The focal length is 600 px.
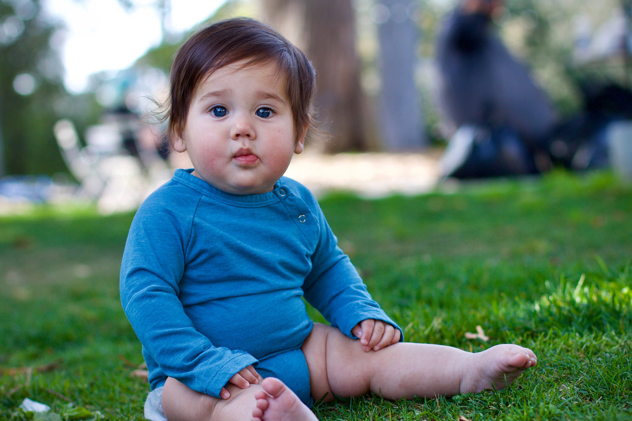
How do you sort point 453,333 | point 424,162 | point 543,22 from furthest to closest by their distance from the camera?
point 543,22, point 424,162, point 453,333

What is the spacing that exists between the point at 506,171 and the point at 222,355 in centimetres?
662

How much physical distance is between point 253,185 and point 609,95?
7.78 metres

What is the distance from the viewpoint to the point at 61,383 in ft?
7.67

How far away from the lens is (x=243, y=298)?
1764 mm

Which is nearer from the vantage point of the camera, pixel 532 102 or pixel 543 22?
pixel 532 102

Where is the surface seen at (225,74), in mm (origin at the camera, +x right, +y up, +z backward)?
(-258, 390, -1724)

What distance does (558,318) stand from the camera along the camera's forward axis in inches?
87.6

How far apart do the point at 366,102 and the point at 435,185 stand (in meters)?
3.24

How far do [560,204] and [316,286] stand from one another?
4043 mm

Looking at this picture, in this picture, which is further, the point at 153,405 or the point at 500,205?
the point at 500,205

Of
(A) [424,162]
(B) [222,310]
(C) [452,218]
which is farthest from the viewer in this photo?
(A) [424,162]

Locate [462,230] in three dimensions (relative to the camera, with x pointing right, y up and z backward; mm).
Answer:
(1200, -164, -4969)

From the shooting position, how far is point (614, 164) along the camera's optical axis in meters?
6.35

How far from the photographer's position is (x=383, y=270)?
360cm

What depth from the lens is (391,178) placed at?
8.59 m

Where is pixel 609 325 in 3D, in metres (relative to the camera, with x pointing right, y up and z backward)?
(1.02, -0.40, -2.11)

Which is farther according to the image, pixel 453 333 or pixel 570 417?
pixel 453 333

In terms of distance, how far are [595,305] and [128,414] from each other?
1.70 metres

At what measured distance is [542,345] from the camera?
2026 millimetres

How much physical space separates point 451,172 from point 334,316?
607cm

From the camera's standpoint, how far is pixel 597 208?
203 inches

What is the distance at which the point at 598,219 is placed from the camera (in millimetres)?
4699
